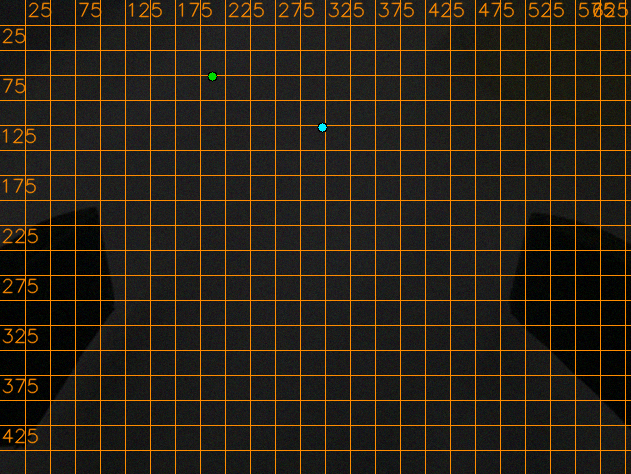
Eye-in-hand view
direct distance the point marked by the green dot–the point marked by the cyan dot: 4.4 cm
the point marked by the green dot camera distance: 14.7 cm
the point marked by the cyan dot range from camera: 14.3 cm
